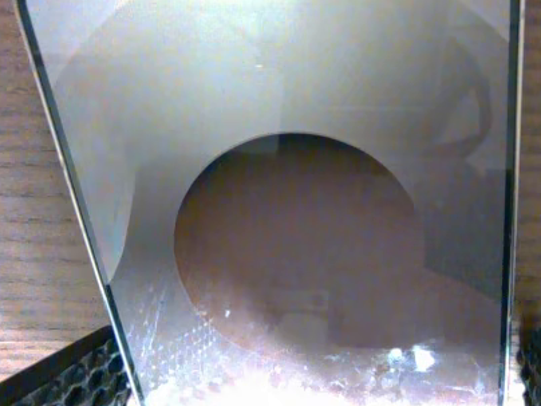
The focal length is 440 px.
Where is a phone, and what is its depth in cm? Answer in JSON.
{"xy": [279, 91], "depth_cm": 7.2}
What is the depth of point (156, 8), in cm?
6.8
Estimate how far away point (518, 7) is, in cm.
7.0
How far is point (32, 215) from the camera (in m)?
0.086
